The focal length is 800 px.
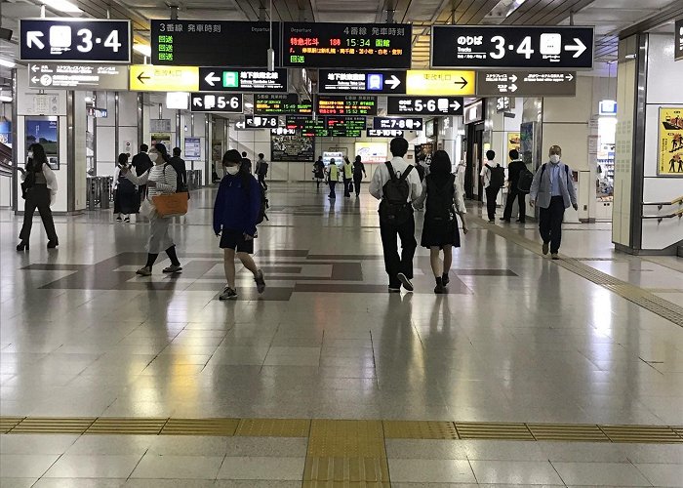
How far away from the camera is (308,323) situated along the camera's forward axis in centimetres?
724

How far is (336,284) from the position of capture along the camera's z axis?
30.9 feet

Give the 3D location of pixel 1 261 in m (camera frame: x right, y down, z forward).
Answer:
(-4.68, 0.24, 11.00)

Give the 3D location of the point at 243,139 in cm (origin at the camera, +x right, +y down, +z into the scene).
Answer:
(-643, -687, 5238)

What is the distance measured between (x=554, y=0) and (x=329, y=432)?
920 centimetres

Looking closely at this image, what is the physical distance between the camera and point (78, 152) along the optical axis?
2005cm

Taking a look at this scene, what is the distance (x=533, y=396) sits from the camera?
509 cm

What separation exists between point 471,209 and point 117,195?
10.3 metres

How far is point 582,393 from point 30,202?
9.83 metres

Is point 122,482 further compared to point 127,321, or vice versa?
point 127,321

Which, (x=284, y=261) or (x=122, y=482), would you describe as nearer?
(x=122, y=482)

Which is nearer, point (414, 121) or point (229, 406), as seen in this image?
point (229, 406)

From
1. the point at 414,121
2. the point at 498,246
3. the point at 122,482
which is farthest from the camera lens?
the point at 414,121

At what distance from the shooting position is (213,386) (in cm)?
520

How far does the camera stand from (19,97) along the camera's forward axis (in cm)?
1931

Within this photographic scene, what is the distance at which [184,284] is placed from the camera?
932cm

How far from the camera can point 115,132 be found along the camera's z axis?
79.8ft

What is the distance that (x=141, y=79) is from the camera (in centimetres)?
1539

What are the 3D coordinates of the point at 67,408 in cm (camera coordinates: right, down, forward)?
(-161, 97, 471)

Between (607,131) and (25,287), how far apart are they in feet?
55.2

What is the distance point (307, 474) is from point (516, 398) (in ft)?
5.92

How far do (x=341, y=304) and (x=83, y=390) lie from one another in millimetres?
3526

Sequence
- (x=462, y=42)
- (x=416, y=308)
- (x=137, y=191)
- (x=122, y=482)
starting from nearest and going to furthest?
(x=122, y=482) → (x=416, y=308) → (x=462, y=42) → (x=137, y=191)
